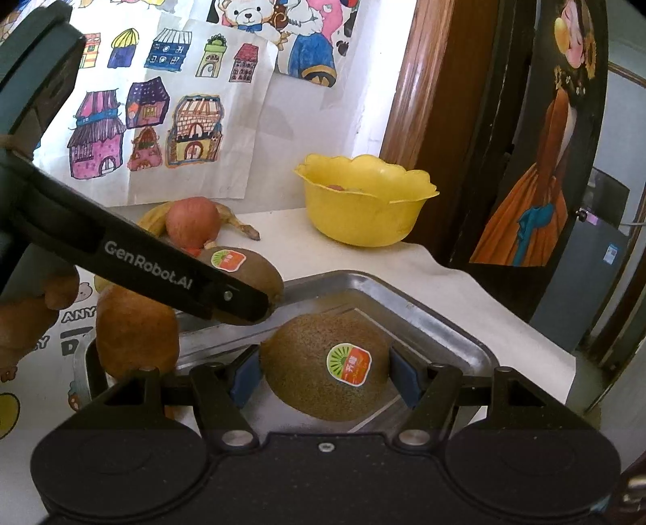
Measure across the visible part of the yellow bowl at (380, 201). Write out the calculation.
True size ~ 16.0 cm
Edge pixels: (305, 200), (424, 201)
Apparent size = sqrt((424 - 305)**2 + (201 - 200)**2) = 119 px
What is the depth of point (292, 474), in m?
0.046
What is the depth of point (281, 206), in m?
0.501
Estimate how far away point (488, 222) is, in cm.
69.9
